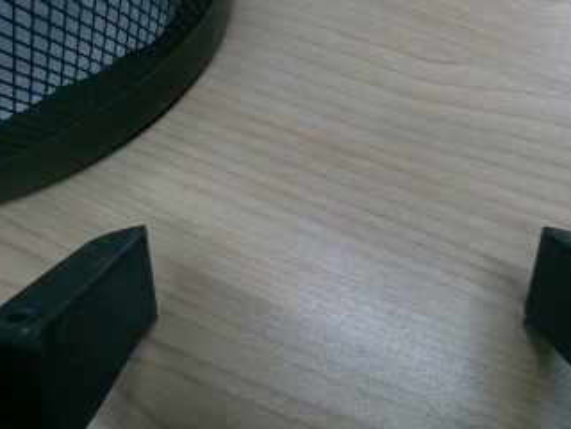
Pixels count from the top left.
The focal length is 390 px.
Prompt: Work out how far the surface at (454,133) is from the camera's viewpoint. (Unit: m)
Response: 0.123 metres

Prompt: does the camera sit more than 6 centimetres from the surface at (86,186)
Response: yes

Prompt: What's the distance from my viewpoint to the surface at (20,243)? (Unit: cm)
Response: 11.5 centimetres

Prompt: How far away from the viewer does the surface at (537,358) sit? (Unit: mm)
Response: 82 millimetres

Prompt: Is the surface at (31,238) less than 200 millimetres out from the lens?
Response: yes

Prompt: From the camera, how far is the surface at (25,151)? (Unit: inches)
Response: 4.5 inches

